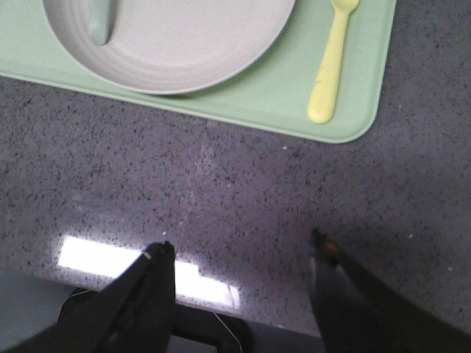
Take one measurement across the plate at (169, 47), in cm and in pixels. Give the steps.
True span: about 17.3 cm
Opposite edges: (63, 47), (268, 47)
Span in pixels = 268 - 63 = 205 px
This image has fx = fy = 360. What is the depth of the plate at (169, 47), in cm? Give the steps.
Distance = focal length * true span / span in pixels = 360 * 17.3 / 205 = 30.4 cm
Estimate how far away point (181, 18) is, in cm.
34.2
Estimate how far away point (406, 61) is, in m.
0.325
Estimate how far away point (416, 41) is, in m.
0.328
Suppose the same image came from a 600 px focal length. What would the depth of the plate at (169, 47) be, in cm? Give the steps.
Distance = focal length * true span / span in pixels = 600 * 17.3 / 205 = 50.6 cm
